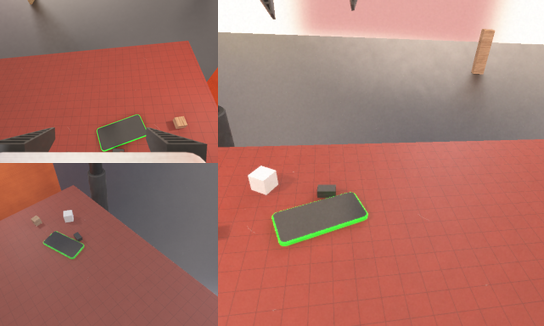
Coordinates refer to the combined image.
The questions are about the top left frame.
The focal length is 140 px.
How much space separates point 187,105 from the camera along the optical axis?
444 millimetres

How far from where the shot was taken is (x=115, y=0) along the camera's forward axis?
218.3 cm

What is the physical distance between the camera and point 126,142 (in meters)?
0.40

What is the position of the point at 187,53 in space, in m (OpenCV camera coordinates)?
(0.306, -0.110, 0.559)

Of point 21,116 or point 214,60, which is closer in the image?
point 21,116

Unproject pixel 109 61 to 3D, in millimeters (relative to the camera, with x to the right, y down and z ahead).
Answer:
(4, -86, 596)

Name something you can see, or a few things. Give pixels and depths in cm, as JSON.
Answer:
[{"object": "phone", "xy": [121, 132], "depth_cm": 41.9}, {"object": "cube", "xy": [179, 122], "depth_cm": 39.4}]

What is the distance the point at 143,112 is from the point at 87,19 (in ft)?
6.15

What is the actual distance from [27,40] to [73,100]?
1815mm

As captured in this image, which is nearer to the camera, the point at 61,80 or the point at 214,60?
the point at 61,80

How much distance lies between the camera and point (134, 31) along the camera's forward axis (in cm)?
171.7

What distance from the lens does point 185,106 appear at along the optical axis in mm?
444

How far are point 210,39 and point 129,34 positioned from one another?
0.84m

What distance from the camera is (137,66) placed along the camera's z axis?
0.56 meters

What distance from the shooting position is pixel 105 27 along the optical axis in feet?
6.04

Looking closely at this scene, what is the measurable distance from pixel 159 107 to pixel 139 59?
215 mm

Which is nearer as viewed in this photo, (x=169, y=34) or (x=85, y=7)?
(x=169, y=34)

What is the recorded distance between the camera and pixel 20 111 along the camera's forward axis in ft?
1.70
